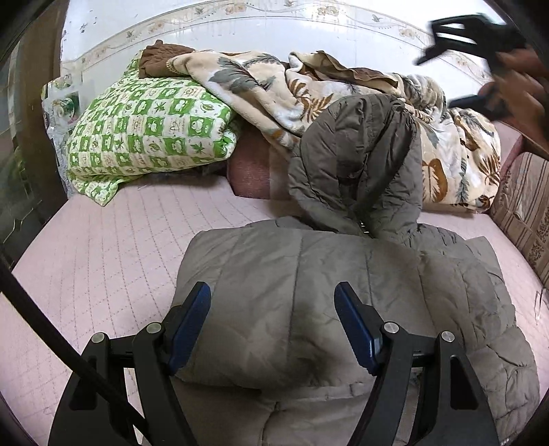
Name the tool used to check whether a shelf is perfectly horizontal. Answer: A spirit level
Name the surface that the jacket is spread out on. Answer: A bed with a pink quilted cover
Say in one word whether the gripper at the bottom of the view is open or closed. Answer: Open
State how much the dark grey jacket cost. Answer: I can't tell its price from the photo.
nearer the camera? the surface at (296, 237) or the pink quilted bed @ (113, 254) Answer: The surface at (296, 237)
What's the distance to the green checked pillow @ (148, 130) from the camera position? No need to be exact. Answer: Approx. 32 centimeters
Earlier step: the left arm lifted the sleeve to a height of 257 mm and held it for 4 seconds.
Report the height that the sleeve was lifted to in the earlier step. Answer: 257 mm
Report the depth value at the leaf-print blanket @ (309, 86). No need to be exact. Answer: Approx. 40 centimeters
